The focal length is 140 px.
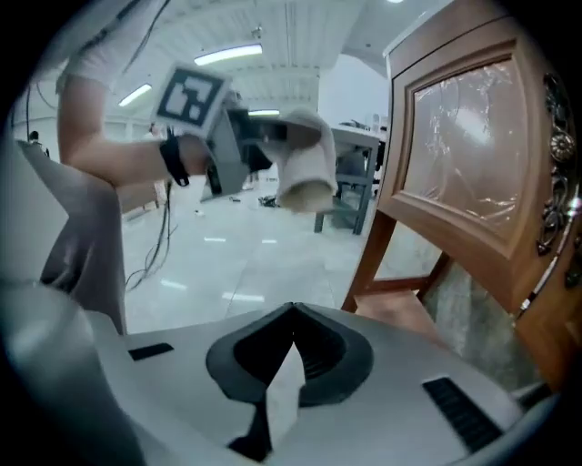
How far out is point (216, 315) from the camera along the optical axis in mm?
395

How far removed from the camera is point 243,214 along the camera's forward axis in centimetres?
131.3

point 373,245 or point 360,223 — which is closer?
point 373,245

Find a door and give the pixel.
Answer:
(464, 173)

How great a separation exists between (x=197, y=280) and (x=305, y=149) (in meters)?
0.655

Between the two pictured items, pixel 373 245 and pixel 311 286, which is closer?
pixel 373 245

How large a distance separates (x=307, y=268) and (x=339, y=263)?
0.586 feet

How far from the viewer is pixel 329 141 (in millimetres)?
159

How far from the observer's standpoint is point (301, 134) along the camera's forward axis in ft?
0.464

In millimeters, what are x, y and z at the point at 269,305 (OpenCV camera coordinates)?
(-82, 263, 459)

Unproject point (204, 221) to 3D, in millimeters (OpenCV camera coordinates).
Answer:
(-793, -99, 1110)

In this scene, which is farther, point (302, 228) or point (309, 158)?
point (302, 228)

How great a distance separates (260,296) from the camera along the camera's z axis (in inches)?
19.43

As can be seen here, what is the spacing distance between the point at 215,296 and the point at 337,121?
310.6cm

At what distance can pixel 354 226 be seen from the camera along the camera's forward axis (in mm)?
1148

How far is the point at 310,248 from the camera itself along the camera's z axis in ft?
2.721

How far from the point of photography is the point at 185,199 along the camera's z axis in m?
1.673

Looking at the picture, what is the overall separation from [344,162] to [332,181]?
1191 mm
